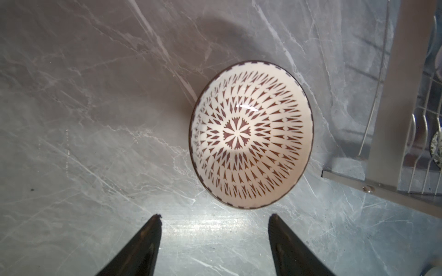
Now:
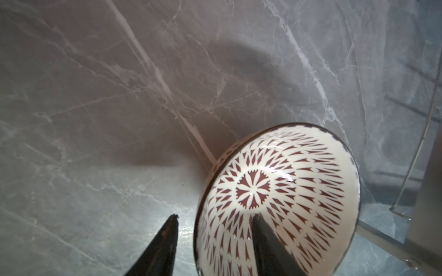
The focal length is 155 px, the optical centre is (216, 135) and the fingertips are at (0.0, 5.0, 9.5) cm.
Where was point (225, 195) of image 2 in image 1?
[214, 135]
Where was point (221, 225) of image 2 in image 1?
[212, 157]
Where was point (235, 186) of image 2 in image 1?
[222, 129]
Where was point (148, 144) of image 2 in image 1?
[152, 96]
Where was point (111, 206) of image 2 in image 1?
[125, 144]
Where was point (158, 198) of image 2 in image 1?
[162, 140]
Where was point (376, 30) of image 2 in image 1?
[332, 10]
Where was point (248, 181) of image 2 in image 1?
[232, 126]
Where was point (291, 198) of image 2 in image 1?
[267, 140]
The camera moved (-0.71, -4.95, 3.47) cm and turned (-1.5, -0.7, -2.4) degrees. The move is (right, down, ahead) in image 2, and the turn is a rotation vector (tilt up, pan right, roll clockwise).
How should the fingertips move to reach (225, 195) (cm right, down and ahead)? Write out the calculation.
In image 1: (214, 135)
Lens distortion: small
Corrected for the turn = (214, 135) rotated by (1.5, 0.7, 2.4) degrees = (216, 131)
Disparity in y = 131 - 195 = -64 px
Pixels from centre = 131 - 135 = -4 px
Depth = (focal length · move down - pixels from centre · move ahead) / disparity = (155 · (-4.95) - (-4) · 3.47) / (-64) = (-767.25 - (-13.88)) / (-64) = -753.37 / (-64) = 11.8 cm
Right of the camera ≈ 0.7 cm
Down from the camera ≈ 4.3 cm
From the fingertips = (right, down, depth) - fingertips = (0.7, 4.3, 11.8) - (0.0, 5.0, 9.5) = (0.7, -0.7, 2.3) cm
Between the fingers? no
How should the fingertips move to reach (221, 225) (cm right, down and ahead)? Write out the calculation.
In image 1: (212, 157)
Lens distortion: small
Corrected for the turn = (212, 157) rotated by (1.5, 0.7, 2.4) degrees = (213, 153)
Disparity in y = 153 - 225 = -72 px
Pixels from centre = 153 - 135 = 18 px
Depth = (focal length · move down - pixels from centre · move ahead) / disparity = (155 · (-4.95) - 18 · 3.47) / (-72) = (-767.25 - 62.46) / (-72) = -829.71 / (-72) = 11.5 cm
Right of the camera ≈ 0.4 cm
Down from the camera ≈ 6.3 cm
From the fingertips = (right, down, depth) - fingertips = (0.4, 6.3, 11.5) - (0.0, 5.0, 9.5) = (0.4, 1.3, 2.0) cm
Between the fingers? no
